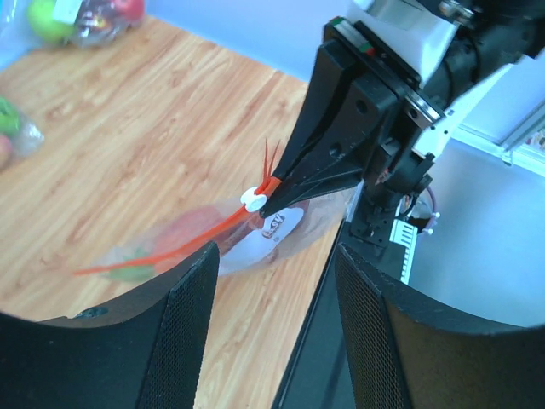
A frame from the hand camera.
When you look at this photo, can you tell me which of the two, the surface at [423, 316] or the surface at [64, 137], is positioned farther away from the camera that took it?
The surface at [64, 137]
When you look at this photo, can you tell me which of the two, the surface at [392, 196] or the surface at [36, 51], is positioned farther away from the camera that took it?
The surface at [36, 51]
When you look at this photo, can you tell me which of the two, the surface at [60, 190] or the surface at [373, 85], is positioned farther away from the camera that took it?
The surface at [60, 190]
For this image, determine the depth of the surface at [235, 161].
About 61.3 cm
